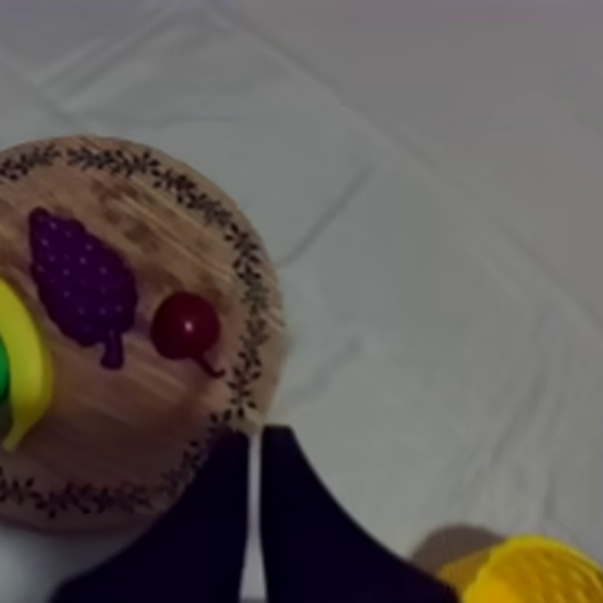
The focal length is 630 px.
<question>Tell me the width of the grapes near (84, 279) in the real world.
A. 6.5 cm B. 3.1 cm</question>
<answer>A.</answer>
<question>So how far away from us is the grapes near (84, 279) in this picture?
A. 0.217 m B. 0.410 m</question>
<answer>B.</answer>
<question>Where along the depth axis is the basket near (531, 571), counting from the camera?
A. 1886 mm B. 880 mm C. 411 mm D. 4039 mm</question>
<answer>C.</answer>
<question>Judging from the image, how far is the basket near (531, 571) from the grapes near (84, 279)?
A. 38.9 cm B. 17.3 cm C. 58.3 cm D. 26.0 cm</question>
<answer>A.</answer>
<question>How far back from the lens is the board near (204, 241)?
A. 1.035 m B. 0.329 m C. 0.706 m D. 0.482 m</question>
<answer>D.</answer>
